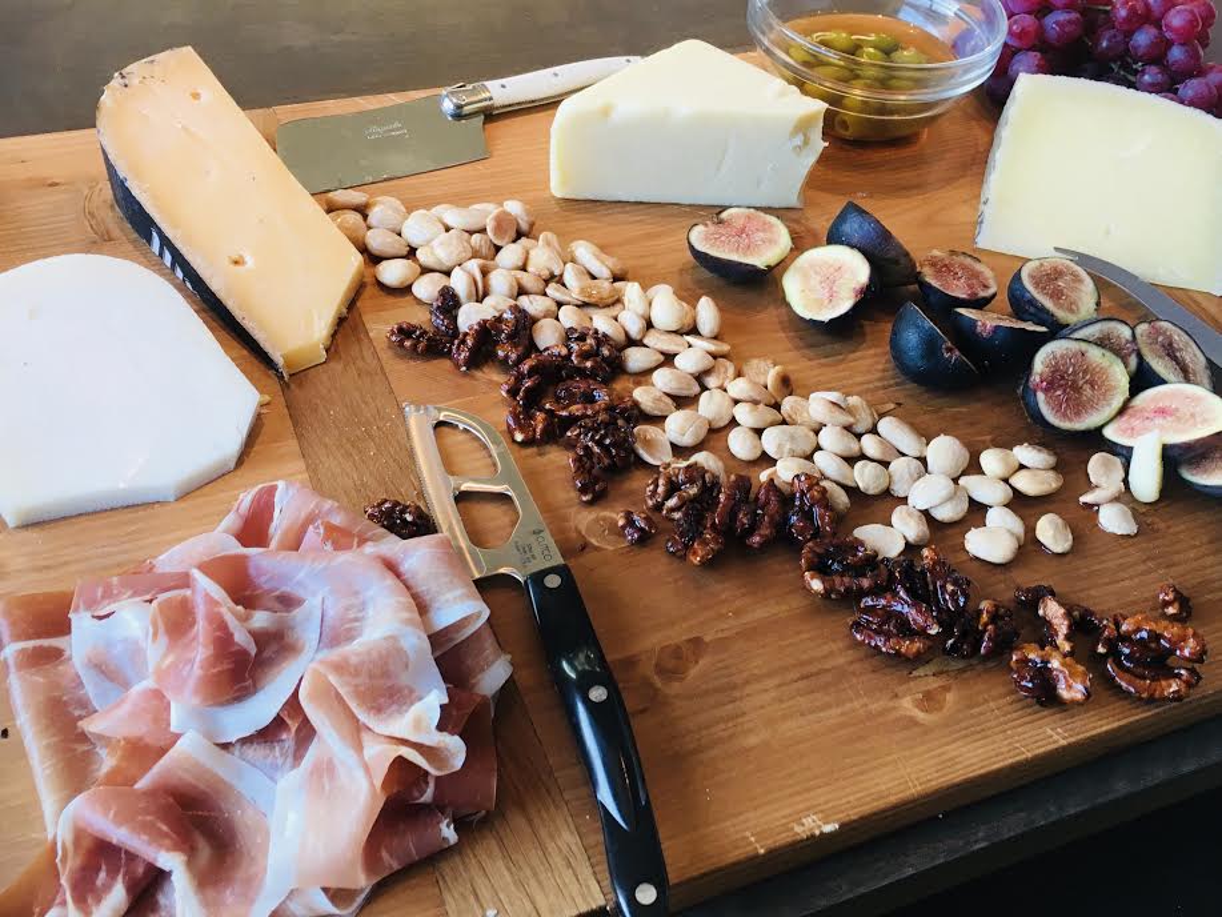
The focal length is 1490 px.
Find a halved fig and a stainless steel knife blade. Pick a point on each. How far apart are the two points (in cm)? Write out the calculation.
Halved fig: pixel (1074, 385), depth ≈ 60.2 cm
Stainless steel knife blade: pixel (503, 481), depth ≈ 56.0 cm
Difference across the image ≈ 23.1 cm
Depth difference = 60.2 - 56.0 = 4.2 cm
Straight-line distance = sqrt(difference across the image^2 + depth difference^2) = sqrt(23.1^2 + 4.2^2) = 23.5 cm
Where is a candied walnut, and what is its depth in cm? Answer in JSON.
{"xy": [1049, 676], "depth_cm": 52.5}
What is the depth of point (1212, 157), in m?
0.69
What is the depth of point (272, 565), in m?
0.50
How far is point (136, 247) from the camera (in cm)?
63.4
